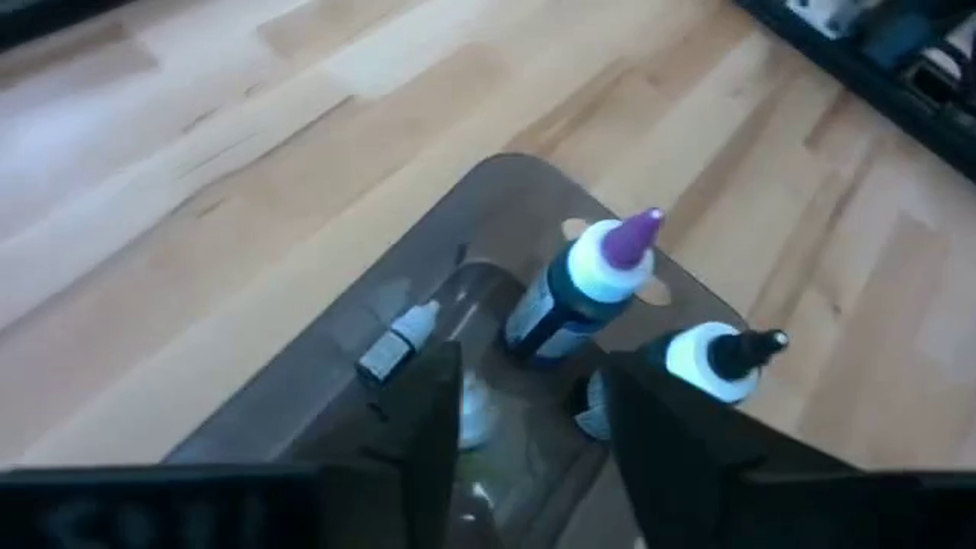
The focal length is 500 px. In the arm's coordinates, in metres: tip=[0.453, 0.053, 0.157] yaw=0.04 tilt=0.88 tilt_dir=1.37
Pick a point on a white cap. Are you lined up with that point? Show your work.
White cap: pixel (415, 325)
Spot straight below the gripper: (429, 463)
Gap right in the image ≈ -0.015 m
Gap up in the image ≈ 0.062 m
Image right, in the arm's axes = (cos(yaw), sin(yaw)) = (cos(0.04), sin(0.04)) = (0.999, 0.040)
Image up, in the arm's axes = (-sin(yaw), cos(yaw)) = (-0.040, 0.999)
Move = gap right × image right + gap up × image up = -0.015 × (0.999, 0.040) + 0.062 × (-0.040, 0.999) = (-0.017, 0.061) m
New position = tip + move = (0.453, 0.053) + (-0.017, 0.061) = (0.436, 0.114) m
Length of the move = √((-0.017)² + 0.061²) = 0.063 m
Lined up (within 0.02 m)? 0.063 ≥ 0.02, so no
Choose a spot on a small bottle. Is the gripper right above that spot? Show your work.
Small bottle: pixel (577, 296)
Spot straight below the gripper: (429, 463)
Gap right in the image ≈ 0.040 m
Gap up in the image ≈ 0.051 m
Image right, in the arm's axes = (cos(yaw), sin(yaw)) = (cos(0.04), sin(0.04)) = (0.999, 0.040)
Image up, in the arm's axes = (-sin(yaw), cos(yaw)) = (-0.040, 0.999)
Move = gap right × image right + gap up × image up = 0.040 × (0.999, 0.040) + 0.051 × (-0.040, 0.999) = (0.038, 0.053) m
New position = tip + move = (0.453, 0.053) + (0.038, 0.053) = (0.491, 0.106) m
Length of the move = √(0.038² + 0.053²) = 0.065 m
Lined up (within 0.02 m)? 0.065 ≥ 0.02, so no
